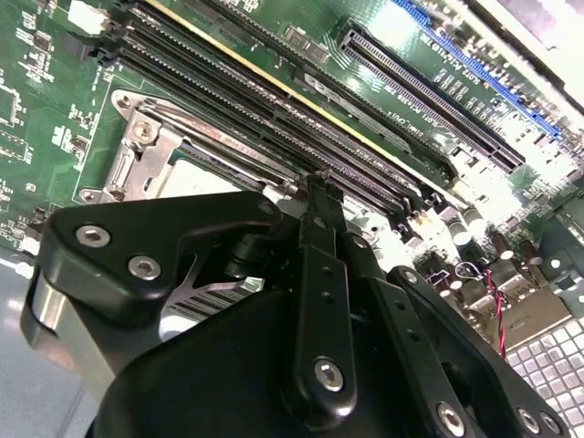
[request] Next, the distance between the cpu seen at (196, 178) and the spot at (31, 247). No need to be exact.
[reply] 9 cm.
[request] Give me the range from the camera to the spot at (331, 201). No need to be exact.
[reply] 15 cm.
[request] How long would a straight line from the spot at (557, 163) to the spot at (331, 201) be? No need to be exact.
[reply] 10 cm.
